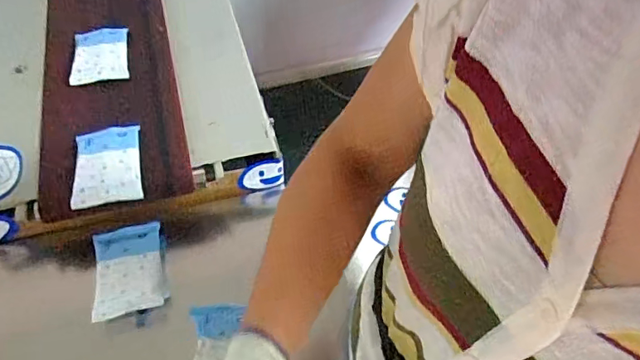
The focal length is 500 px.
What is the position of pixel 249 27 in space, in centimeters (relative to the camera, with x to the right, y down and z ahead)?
(-25.3, -54.3, 178.2)

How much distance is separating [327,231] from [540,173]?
0.20 meters

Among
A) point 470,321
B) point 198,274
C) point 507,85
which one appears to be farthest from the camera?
point 198,274

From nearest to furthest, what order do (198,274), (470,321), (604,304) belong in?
(604,304) → (470,321) → (198,274)

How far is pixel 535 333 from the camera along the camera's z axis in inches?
9.51

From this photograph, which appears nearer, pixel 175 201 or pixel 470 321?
pixel 470 321

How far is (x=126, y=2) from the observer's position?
3.246 feet

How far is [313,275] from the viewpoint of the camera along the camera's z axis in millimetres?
399

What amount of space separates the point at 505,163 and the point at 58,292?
2.700 ft

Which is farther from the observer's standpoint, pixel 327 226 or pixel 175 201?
pixel 175 201

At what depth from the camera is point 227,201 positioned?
31.07 inches

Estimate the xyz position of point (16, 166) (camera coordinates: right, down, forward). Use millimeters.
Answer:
(-421, -19, 694)

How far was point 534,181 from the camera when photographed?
0.23 m

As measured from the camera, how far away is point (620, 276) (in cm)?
21.0

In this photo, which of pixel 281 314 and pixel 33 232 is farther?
pixel 33 232

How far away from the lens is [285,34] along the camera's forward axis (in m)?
1.86

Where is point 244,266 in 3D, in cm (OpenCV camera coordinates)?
(-12.7, 14.5, 83.4)

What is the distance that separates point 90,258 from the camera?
0.80 m

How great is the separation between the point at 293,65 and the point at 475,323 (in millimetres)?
1784

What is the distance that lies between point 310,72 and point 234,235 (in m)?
1.32

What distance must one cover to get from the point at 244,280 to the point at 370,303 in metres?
0.41

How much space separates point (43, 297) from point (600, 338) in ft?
2.83

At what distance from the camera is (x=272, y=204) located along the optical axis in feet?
2.71
